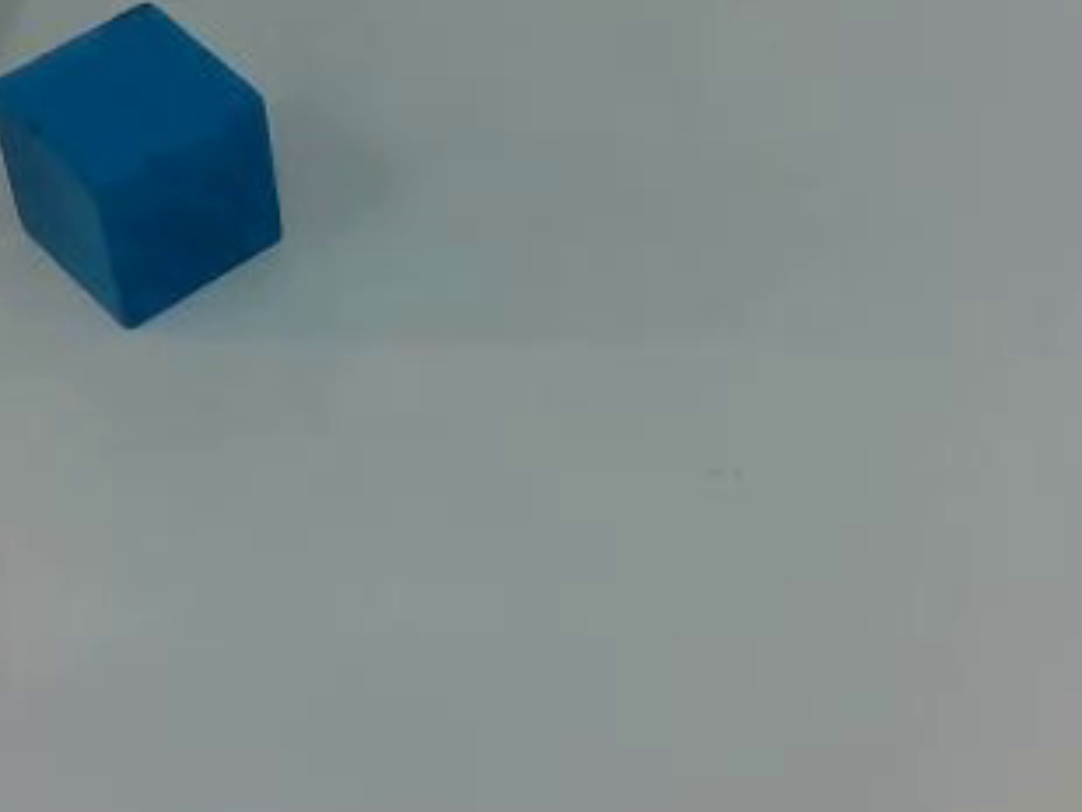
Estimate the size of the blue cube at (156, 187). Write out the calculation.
Actual size ≈ 6.9 cm
Edge pixels: (74, 35), (209, 284)
Size in pixels = √((209 - 74)² + (284 - 35)²) = 283 px
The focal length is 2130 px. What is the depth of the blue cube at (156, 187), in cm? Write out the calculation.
Depth = focal length · actual size / size in pixels = 2130 · 6.9 / 283 = 51.9 cm
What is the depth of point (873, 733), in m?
0.440
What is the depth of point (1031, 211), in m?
0.534
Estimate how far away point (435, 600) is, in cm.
46.8
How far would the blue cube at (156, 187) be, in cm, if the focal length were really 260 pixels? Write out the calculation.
Depth = focal length · actual size / size in pixels = 260 · 6.9 / 283 = 6.3 cm
